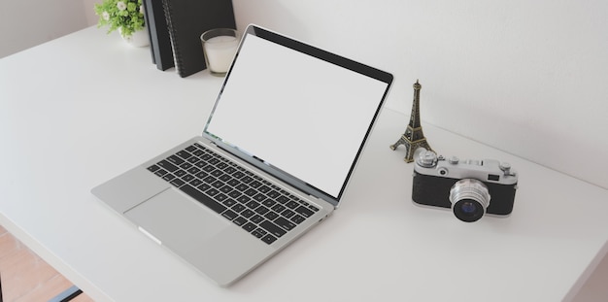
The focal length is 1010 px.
How far does the eiffel tower figurine at (413,129) sit from the laptop key at (203,198) (meters)? Leave out the unit.
Answer:
0.33
Depth comparison between the vintage camera and the spot at (301,26): which is farther?
Answer:
spot at (301,26)
Please tell me the depth of the eiffel tower figurine as seen from the camera. [meters] Leave out the unit.
Answer:
1.51
Judging from the image, how far is the spot at (174,160) from the laptop keyboard at (233,191) (meters)? Leave out the unit.
Answer:
0.13
Estimate the camera's range to the spot at (253,225). [meters] Leave out the unit.
Answer:
1.40
